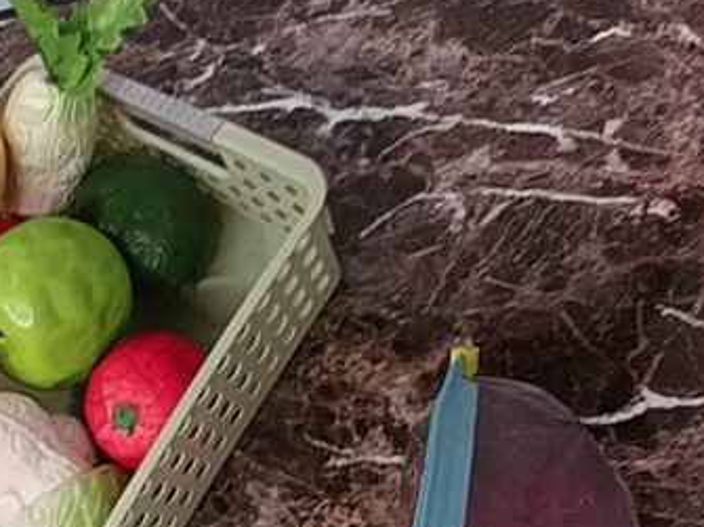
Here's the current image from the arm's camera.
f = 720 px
Which is closest to the camera between the surface at (532,66) and the surface at (185,248)? -> surface at (185,248)
What's the distance between the surface at (669,187) and the surface at (326,385) in centimetres? Leave out the unit. -> 20.6
Not the pixel distance, the real one: how far is the surface at (358,368) from the surface at (532,66) in centimetres? Leave out the unit. -> 20.4
If I'm looking through this camera, how far away is the surface at (358,368) in centimetres? Leave out the unit. -> 34.4
What distance is the surface at (326,385) from the camera at in centimetres? Leave out the unit. -> 34.4
